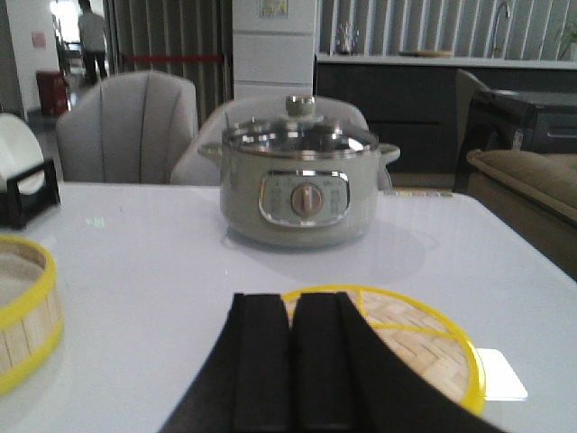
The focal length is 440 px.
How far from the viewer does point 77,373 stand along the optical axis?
0.394 metres

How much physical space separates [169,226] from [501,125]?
1659mm

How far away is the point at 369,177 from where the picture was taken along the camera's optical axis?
62.8 cm

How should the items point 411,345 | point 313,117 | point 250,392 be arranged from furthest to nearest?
point 313,117 > point 411,345 > point 250,392

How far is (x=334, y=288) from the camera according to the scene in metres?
0.503

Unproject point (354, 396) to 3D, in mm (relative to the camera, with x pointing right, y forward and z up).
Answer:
(13, 81, -34)

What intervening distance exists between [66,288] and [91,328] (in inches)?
3.87

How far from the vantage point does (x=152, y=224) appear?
2.340 ft

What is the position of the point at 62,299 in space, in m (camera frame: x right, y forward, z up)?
(-0.250, 0.502, -0.105)

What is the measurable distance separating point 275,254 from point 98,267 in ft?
0.758

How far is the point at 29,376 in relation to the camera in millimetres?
388

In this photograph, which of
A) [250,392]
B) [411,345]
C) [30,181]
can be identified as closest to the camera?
[250,392]

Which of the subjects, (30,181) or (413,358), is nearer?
(413,358)

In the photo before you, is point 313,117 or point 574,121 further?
point 574,121

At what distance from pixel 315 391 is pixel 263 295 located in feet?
0.114

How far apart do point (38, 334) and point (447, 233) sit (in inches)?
22.67

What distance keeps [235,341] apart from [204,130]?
37.35 inches

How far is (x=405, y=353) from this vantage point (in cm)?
37.6

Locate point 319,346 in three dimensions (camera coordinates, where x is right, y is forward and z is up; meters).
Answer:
(0.007, 0.095, -0.030)

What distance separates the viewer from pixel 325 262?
603 mm

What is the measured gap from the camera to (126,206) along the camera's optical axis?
0.783 metres

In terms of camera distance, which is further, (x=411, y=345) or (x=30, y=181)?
(x=30, y=181)

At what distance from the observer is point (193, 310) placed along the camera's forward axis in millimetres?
487
